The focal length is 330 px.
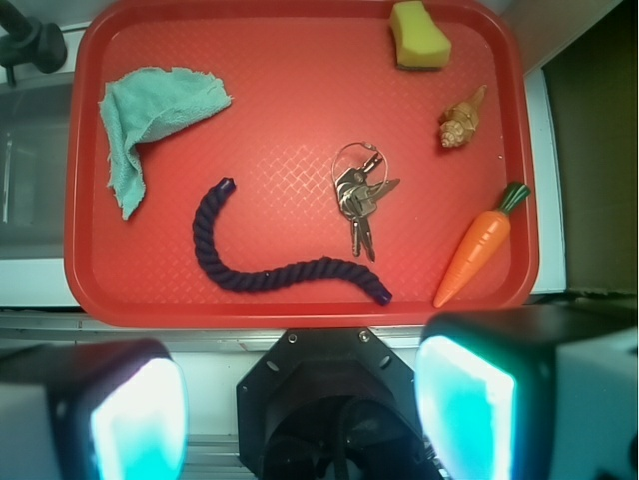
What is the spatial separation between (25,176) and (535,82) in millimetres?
514

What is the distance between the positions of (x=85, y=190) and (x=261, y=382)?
0.23 m

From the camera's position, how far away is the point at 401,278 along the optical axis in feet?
0.95

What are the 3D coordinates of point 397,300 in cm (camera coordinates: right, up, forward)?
(8.3, -4.9, 28.9)

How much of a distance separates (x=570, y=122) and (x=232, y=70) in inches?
12.75

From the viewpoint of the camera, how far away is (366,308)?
282 mm

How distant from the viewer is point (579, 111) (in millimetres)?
279

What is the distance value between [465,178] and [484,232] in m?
0.06

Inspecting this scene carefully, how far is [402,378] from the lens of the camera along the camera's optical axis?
266 mm

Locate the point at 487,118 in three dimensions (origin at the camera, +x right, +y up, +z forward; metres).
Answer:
(0.174, 0.119, 0.301)

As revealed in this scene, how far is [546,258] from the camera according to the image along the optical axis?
0.30m

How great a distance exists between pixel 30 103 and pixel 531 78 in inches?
19.84

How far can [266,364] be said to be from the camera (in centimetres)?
27.3

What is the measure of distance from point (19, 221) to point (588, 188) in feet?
1.74

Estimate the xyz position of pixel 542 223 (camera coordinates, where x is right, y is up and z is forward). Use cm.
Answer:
(23.1, 2.1, 30.5)

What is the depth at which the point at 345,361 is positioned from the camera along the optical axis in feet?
0.86

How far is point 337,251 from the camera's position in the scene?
0.29 metres

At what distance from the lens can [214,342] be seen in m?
0.29
